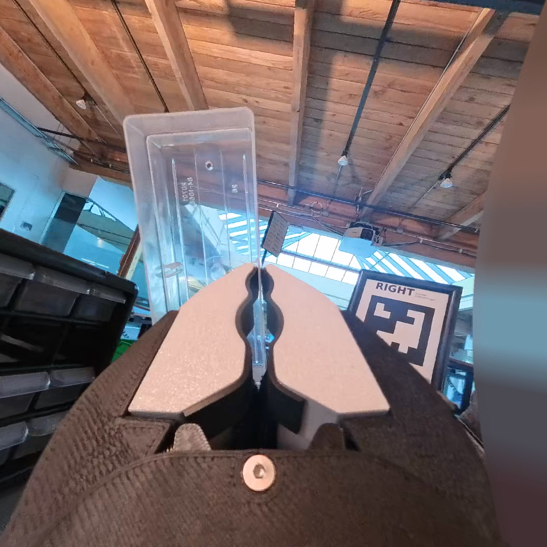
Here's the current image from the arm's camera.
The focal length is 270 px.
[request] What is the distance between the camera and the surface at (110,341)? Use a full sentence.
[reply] The surface at (110,341) has a depth from the camera of 0.313 meters.
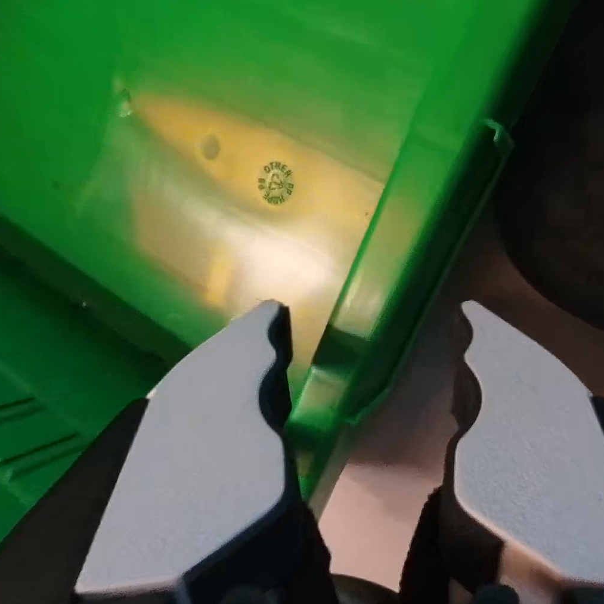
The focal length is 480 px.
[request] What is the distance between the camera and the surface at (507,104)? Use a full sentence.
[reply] The surface at (507,104) has a depth from the camera of 0.103 meters.
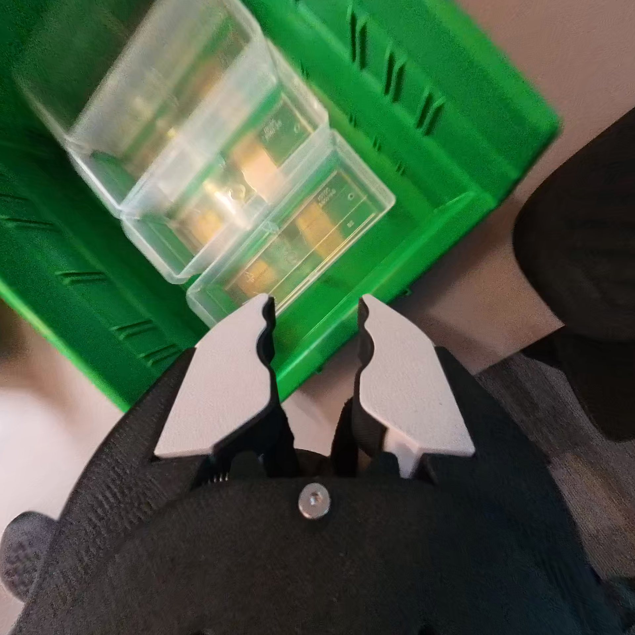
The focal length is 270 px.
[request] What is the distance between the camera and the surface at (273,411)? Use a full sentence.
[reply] The surface at (273,411) has a depth from the camera of 0.071 meters.
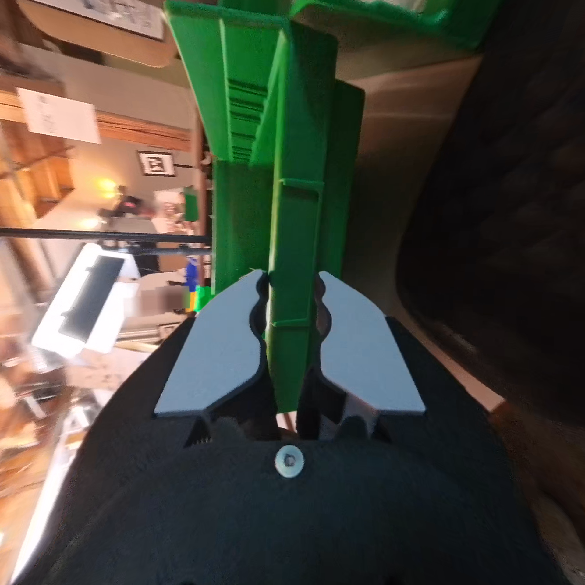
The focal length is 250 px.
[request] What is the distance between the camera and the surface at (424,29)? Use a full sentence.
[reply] The surface at (424,29) has a depth from the camera of 0.099 meters.
